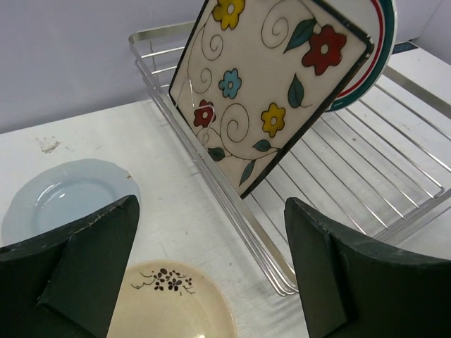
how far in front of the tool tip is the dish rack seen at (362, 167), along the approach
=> approximately 19.0 cm
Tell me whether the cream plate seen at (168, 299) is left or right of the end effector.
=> left
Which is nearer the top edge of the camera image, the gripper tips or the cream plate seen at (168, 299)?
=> the gripper tips
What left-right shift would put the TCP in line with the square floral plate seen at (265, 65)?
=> 5.1 cm right
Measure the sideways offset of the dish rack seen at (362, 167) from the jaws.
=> 22.0 cm right
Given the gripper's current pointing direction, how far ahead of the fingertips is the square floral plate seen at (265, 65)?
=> approximately 18.7 cm
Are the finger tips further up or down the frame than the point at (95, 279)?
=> up
